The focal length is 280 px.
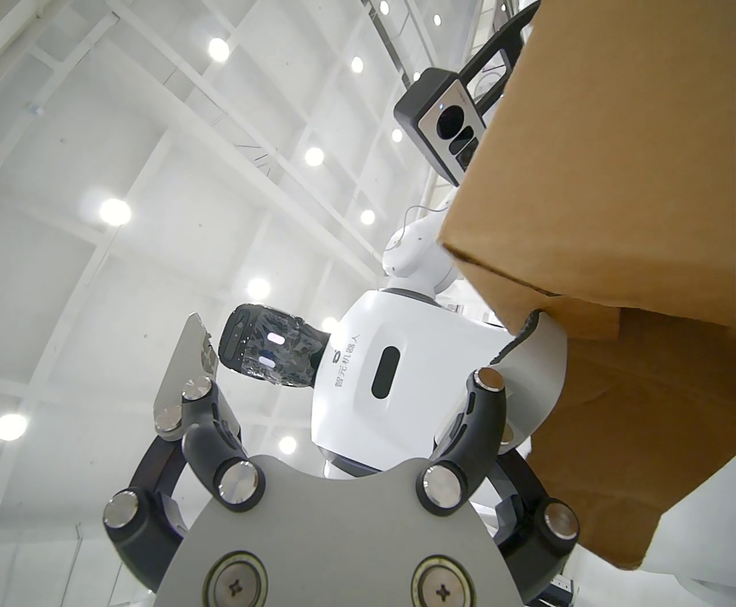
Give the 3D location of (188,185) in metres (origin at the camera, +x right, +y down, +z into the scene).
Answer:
(-1.734, -1.312, 3.071)

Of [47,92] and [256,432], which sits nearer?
[47,92]

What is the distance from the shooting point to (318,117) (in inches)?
141.61

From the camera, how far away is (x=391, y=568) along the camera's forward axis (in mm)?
47

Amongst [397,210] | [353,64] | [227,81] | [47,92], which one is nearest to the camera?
[47,92]

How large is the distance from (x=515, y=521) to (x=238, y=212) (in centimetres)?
379.6

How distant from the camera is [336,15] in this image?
338.3 centimetres

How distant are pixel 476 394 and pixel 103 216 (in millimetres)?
3750

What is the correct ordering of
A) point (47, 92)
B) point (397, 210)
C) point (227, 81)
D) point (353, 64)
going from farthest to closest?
point (397, 210), point (353, 64), point (227, 81), point (47, 92)

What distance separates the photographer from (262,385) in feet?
12.505

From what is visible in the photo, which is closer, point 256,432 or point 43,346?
point 43,346

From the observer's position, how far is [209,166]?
313.7cm

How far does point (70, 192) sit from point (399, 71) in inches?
186.09

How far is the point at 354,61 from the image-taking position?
145.35 inches

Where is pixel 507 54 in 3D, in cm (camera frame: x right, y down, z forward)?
(9.8, -14.8, 14.7)

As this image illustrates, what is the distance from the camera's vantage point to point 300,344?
55.1 centimetres

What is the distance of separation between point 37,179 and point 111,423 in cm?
264.0

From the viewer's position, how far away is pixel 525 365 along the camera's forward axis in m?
0.080

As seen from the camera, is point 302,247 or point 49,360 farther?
point 302,247

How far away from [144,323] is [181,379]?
3787 millimetres

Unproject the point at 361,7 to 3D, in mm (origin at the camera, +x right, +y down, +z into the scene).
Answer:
(273, -4142, 3526)

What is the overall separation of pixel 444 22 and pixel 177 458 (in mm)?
6809

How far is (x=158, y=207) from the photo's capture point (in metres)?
2.974
